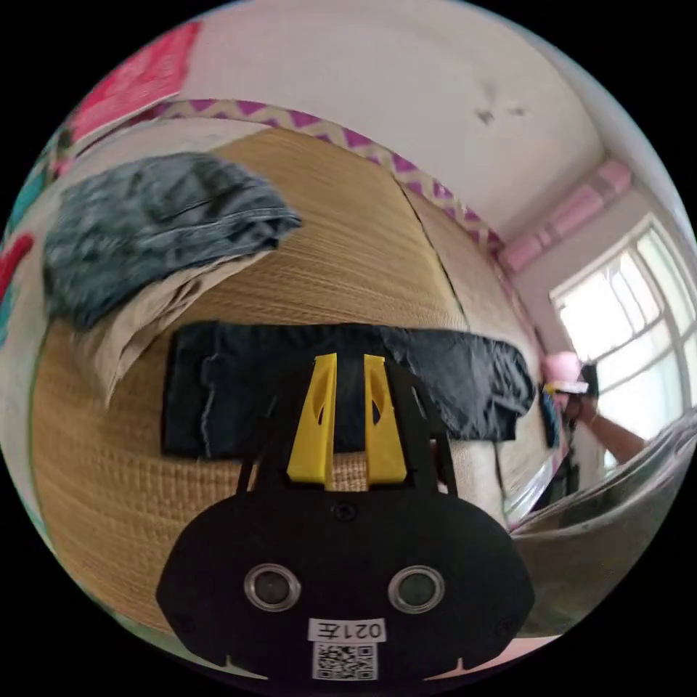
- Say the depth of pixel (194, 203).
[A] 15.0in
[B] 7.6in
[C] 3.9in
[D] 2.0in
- B
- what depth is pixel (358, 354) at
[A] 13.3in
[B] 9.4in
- A
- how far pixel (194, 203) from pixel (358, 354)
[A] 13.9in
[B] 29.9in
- A
